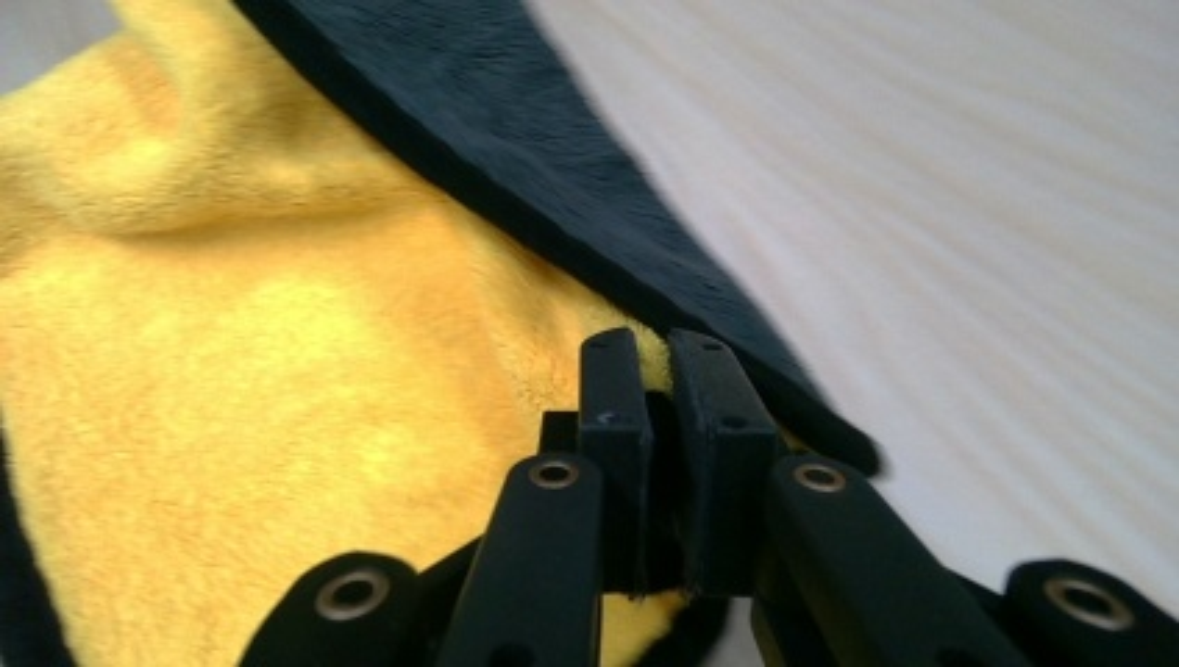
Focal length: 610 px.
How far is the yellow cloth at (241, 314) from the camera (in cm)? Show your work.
Physical size ≈ 12.1 cm
Edge pixels: (43, 568), (374, 146)
Apparent size = √((374 - 43)² + (568 - 146)²) = 536 px
Distance from the camera = focal length × physical size / apparent size = 610 × 12.1 / 536 = 13.8 cm
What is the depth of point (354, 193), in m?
0.169
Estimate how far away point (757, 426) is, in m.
0.075
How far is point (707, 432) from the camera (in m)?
0.075
